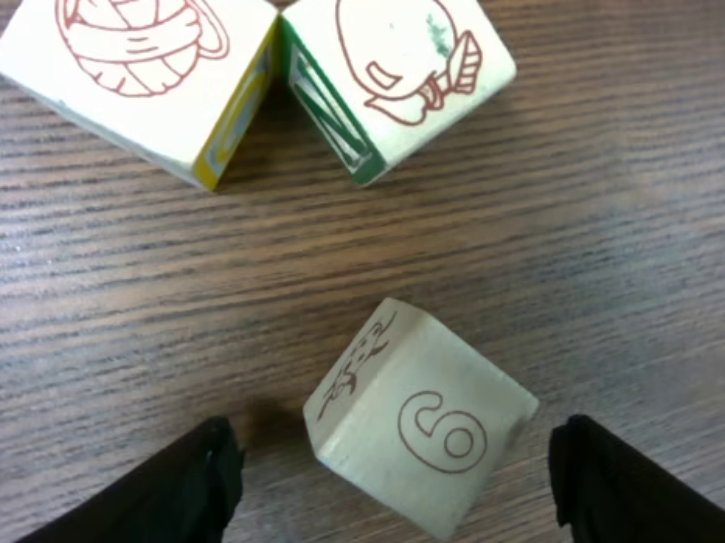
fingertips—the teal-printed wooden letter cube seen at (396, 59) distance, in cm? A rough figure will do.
Straight-line range from the fingertips to the teal-printed wooden letter cube seen at (396, 59): 7 centimetres.
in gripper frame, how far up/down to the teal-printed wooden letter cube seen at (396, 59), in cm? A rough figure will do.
The gripper's vertical error to the teal-printed wooden letter cube seen at (396, 59), expressed in its own frame, is 7 centimetres up.
